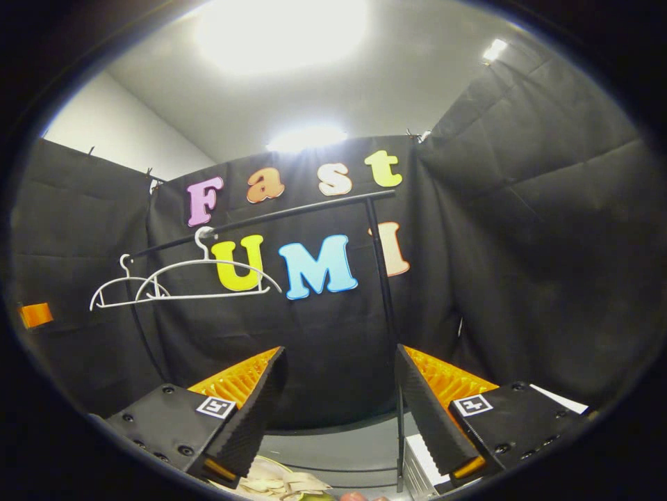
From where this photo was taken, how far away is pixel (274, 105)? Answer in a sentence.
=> The distance from the camera to pixel (274, 105) is 70.4 in.
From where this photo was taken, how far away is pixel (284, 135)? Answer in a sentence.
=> The distance from the camera to pixel (284, 135) is 93.9 in.
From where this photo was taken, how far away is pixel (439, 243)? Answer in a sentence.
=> The distance from the camera to pixel (439, 243) is 40.4 in.
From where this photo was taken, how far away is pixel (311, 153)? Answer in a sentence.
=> The distance from the camera to pixel (311, 153) is 47.3 in.
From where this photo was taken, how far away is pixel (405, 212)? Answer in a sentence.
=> The distance from the camera to pixel (405, 212) is 43.9 in.
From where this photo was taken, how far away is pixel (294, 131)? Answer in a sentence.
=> The distance from the camera to pixel (294, 131) is 91.3 in.
